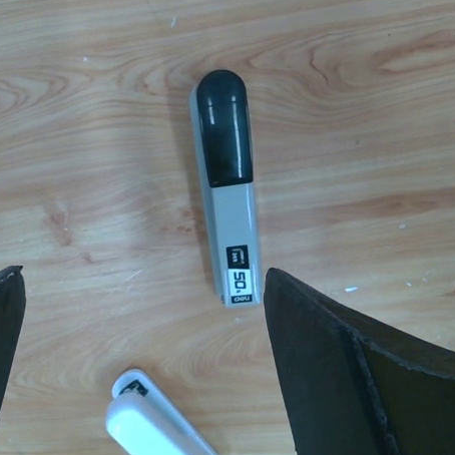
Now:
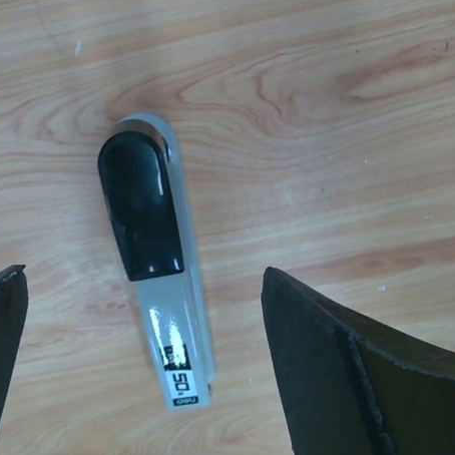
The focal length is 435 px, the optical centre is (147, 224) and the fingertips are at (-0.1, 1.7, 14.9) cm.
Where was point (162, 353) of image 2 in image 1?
[227, 253]
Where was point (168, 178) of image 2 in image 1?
[246, 112]
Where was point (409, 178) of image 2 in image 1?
[427, 136]
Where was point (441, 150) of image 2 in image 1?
[453, 115]
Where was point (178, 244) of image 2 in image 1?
[250, 160]
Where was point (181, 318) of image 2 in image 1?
[245, 225]
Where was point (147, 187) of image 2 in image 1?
[232, 112]
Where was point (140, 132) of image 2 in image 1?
[230, 72]
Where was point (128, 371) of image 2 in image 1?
[190, 286]
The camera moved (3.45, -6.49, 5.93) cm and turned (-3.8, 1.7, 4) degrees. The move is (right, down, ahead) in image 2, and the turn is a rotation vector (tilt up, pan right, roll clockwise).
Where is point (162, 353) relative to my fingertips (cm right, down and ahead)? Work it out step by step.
Match in image 1: (227, 253)
Lens distortion: small
With the camera's turn undone = (227, 253) rotated by (3.8, -1.7, -4) degrees = (214, 219)
Parallax in y = 219 - 353 = -134 px
Pixels from centre = 219 - 224 = -5 px
Depth = (focal length × move down - pixels from centre × move ahead) / parallax = (435 × (-6.49) - (-5) × 5.93) / (-134) = (-2823.15 - (-29.65)) / (-134) = -2793.5 / (-134) = 20.8 cm
Right of the camera = (x - centre x) × depth / focal length = (162 - 147) × 20.8 / 435 = 0.7 cm
Down from the camera = (y - centre y) × depth / focal length = (353 - 224) × 20.8 / 435 = 6.2 cm
From the fingertips = (right, down, depth) - fingertips = (0.7, 6.2, 20.8) - (-0.1, 1.7, 14.9) = (0.8, 4.5, 5.9) cm
Would the fingertips close on that exact spot? no
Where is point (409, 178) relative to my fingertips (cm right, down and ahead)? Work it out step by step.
Match in image 1: (427, 136)
Lens distortion: small
With the camera's turn undone = (427, 136) rotated by (3.8, -1.7, -4) degrees = (406, 88)
Parallax in y = 88 - 178 = -90 px
Pixels from centre = 88 - 224 = -136 px
Depth = (focal length × move down - pixels from centre × move ahead) / parallax = (435 × (-6.49) - (-136) × 5.93) / (-90) = (-2823.15 - (-806.48)) / (-90) = -2016.67 / (-90) = 22.4 cm
Right of the camera ≈ 13.7 cm
Down from the camera ≈ -2.4 cm
From the fingertips = (right, down, depth) - fingertips = (13.7, -2.4, 22.4) - (-0.1, 1.7, 14.9) = (13.8, -4.1, 7.5) cm
Would the fingertips close on that exact spot? no
